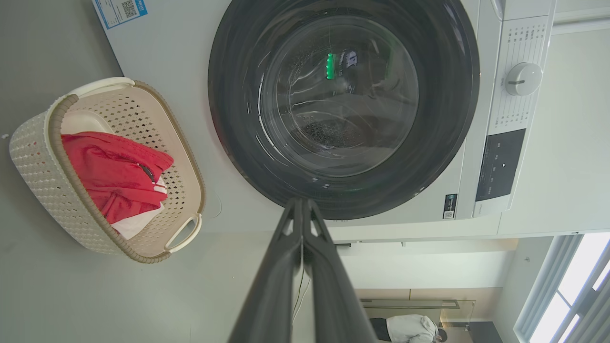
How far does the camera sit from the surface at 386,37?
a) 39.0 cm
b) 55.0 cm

a)

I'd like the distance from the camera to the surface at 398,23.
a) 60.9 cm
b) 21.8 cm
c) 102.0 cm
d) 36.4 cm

d)

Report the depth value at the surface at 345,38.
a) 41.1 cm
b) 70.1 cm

a)

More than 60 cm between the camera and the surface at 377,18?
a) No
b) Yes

a)

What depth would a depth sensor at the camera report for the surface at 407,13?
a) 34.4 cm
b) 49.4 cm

a)

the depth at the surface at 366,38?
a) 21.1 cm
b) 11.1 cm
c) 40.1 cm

c)

